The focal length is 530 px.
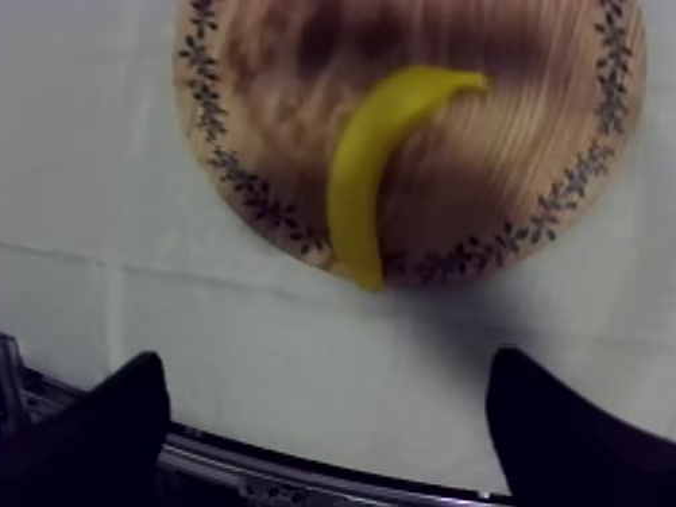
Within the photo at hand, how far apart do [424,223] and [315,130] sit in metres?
0.09

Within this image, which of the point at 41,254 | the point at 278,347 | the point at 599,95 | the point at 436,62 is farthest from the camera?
the point at 41,254

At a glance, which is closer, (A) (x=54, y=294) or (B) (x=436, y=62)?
(B) (x=436, y=62)

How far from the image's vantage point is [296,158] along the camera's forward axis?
338 millimetres

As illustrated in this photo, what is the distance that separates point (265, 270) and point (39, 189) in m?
0.23

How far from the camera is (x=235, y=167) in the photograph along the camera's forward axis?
34.6 centimetres

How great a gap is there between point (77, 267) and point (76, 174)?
80 mm

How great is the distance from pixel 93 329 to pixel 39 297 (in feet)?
0.23

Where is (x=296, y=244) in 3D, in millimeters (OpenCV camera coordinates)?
(-28, -6, 347)

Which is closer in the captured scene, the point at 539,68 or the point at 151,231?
the point at 539,68

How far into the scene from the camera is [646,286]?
0.30m

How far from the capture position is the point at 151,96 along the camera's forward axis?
1.179ft

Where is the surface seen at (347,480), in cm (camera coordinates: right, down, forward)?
(0.7, 18.3, 39.4)

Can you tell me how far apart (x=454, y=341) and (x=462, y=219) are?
3.37 inches

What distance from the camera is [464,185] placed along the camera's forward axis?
1.034ft

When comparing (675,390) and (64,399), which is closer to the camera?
(675,390)

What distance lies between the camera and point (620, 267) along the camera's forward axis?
0.31 m

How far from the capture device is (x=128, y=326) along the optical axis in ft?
1.35

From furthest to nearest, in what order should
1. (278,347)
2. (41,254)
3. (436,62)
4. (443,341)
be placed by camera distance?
(41,254), (278,347), (443,341), (436,62)

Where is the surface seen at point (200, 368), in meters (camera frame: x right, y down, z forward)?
(-0.110, 0.092, 0.402)

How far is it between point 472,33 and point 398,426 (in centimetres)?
27.7

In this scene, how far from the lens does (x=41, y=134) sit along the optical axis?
15.47 inches

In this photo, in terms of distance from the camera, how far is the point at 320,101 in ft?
1.08
